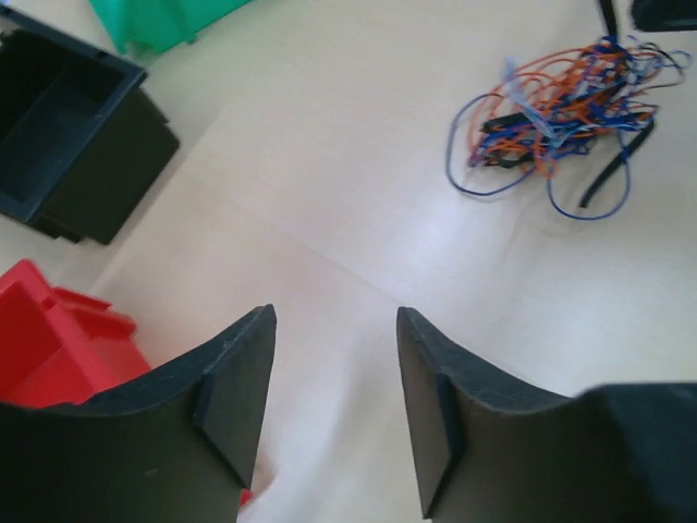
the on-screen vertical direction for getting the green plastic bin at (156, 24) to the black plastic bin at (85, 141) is down
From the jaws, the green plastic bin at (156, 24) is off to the left as seen in the photo.
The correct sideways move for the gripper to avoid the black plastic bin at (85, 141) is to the right.
